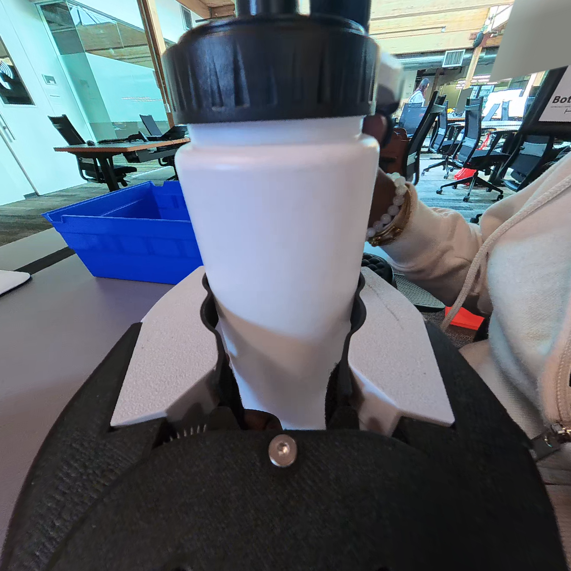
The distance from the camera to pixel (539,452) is 0.14 meters.
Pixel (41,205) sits 3.36 meters from the camera.
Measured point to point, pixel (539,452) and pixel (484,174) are 4.36 meters apart.
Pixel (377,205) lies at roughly 0.23 meters from the camera.
